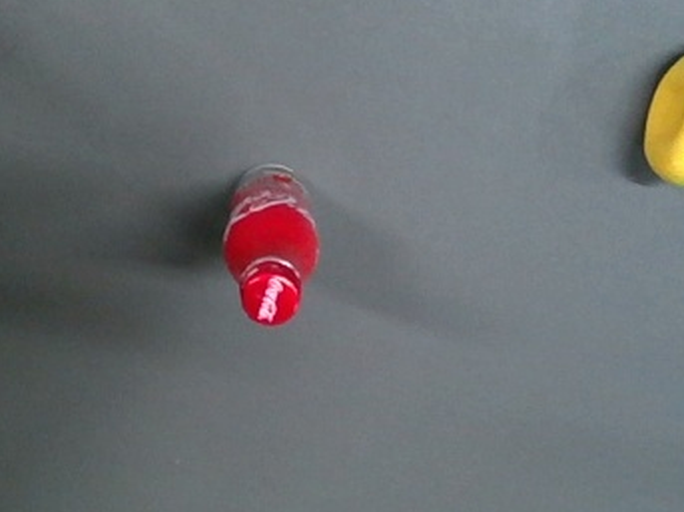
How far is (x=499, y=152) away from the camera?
53.3 centimetres

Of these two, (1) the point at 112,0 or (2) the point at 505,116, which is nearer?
(1) the point at 112,0

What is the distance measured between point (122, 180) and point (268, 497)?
0.273 meters

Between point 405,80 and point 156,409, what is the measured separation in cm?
29.8

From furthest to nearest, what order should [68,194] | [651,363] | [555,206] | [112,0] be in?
[651,363] → [555,206] → [68,194] → [112,0]

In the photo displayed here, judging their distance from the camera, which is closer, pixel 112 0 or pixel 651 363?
pixel 112 0

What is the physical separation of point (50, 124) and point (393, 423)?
330 millimetres

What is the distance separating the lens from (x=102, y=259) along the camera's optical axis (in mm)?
529

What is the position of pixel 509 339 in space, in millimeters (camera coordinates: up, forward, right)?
(-61, 576, 120)

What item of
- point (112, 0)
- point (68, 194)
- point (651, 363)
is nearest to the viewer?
point (112, 0)

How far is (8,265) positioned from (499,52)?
0.364 metres

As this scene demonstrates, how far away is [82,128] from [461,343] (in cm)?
30.8

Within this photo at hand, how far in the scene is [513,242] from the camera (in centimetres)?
55.3

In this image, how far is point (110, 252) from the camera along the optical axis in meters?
0.528

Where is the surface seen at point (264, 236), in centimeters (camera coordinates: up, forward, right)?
(1.0, 39.1, -4.0)

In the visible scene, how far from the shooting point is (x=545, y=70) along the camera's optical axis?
0.520 meters

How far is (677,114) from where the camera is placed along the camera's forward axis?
0.501 meters

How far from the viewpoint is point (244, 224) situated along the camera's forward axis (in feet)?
1.325

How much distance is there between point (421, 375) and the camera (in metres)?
0.578

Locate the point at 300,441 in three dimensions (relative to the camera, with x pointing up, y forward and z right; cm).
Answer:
(-14.2, 58.6, -3.3)

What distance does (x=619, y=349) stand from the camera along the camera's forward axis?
1.922 feet

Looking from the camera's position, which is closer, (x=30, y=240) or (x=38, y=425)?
(x=30, y=240)

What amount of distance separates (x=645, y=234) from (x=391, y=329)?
18.6 centimetres
